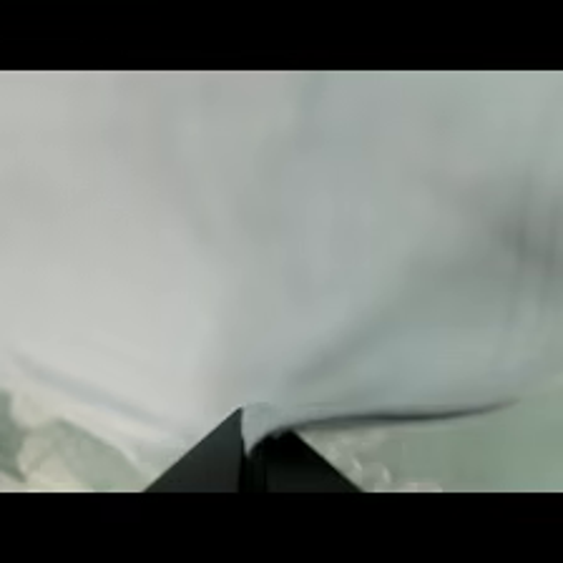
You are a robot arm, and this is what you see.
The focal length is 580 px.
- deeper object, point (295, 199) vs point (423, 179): Point (295, 199)
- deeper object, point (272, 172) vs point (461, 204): Point (272, 172)
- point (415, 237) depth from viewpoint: 16.9 cm
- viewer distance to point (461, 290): 17.2 cm
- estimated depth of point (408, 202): 16.4 cm
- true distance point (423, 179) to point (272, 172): 4.8 cm
